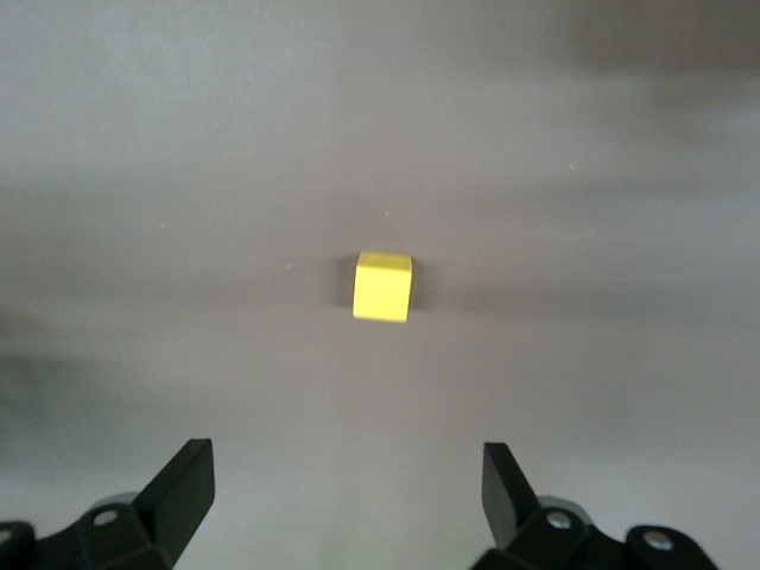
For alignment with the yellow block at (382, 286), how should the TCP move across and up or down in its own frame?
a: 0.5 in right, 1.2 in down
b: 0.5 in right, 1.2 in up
b
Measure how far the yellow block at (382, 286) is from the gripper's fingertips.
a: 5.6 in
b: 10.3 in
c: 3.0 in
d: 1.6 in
b
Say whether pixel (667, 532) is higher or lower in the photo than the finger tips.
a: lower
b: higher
a
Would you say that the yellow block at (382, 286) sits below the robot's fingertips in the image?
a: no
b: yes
a
